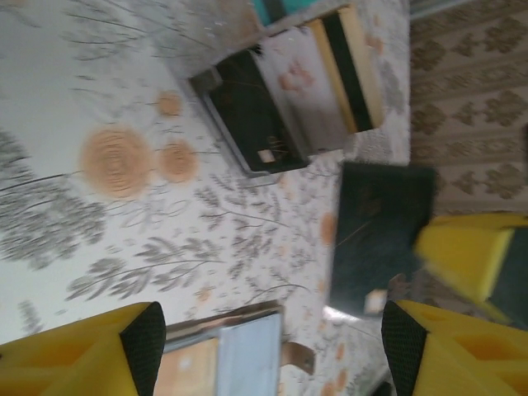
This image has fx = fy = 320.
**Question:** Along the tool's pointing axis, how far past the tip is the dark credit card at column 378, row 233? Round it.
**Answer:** About 7 cm.

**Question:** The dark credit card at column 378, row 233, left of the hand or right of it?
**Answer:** Right.

